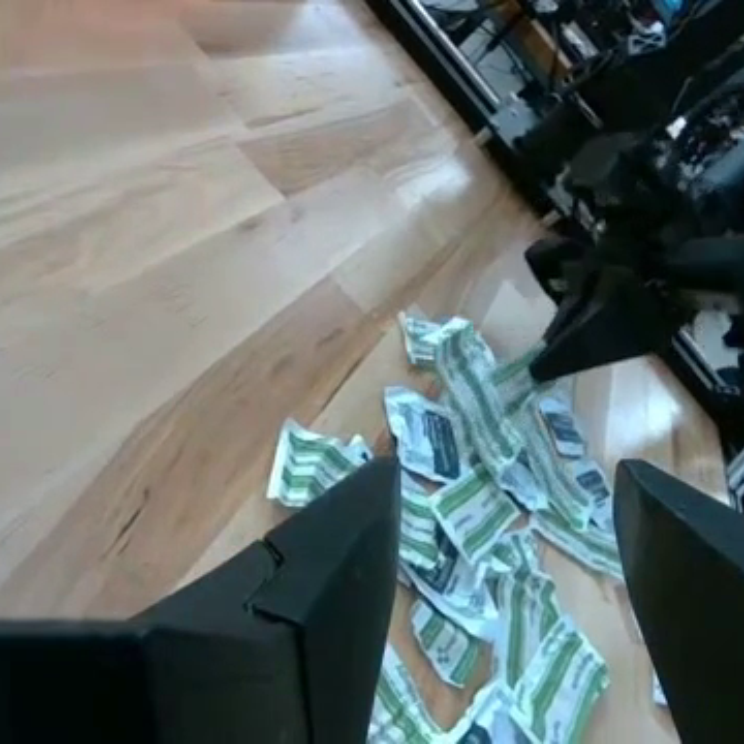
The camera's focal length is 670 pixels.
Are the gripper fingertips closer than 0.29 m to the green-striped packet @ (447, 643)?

Yes

